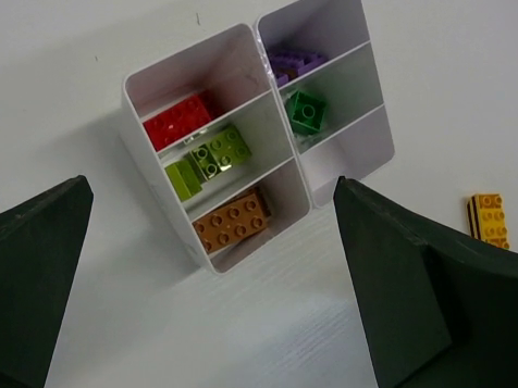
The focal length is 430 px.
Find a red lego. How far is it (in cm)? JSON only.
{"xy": [194, 112], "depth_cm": 35.2}
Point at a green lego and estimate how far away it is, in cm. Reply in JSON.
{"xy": [305, 108], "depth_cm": 40.9}
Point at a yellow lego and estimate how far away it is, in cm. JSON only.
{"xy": [485, 215], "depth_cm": 44.4}
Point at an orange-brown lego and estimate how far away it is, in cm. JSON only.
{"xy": [237, 221], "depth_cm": 36.2}
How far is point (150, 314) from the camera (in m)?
0.351
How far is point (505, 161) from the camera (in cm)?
49.4
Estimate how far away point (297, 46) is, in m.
0.411
